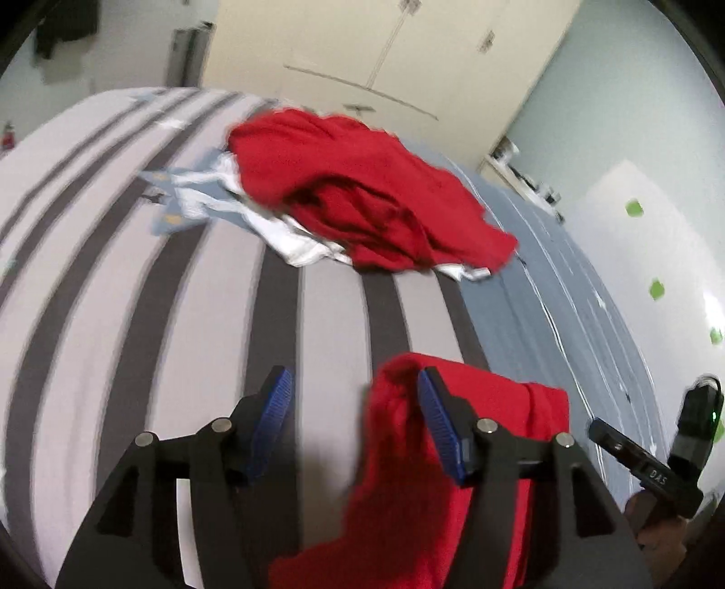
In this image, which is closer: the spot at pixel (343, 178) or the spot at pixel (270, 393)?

the spot at pixel (270, 393)

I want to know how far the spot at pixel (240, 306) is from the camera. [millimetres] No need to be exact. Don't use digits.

two hundred fifteen millimetres

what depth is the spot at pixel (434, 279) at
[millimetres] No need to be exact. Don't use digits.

three hundred thirty millimetres

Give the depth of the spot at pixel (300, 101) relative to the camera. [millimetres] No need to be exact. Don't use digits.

one thousand eighty-one millimetres

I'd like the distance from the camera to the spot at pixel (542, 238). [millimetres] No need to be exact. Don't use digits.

six hundred eighty-nine millimetres

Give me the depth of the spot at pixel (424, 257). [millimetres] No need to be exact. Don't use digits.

three hundred six millimetres

